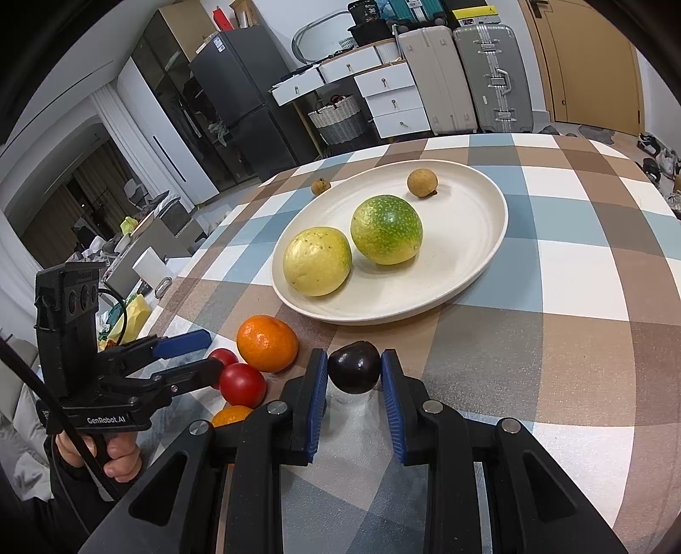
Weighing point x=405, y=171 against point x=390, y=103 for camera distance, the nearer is point x=405, y=171.
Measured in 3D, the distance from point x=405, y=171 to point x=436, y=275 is 140 mm.
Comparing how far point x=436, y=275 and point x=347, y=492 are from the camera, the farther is point x=436, y=275.
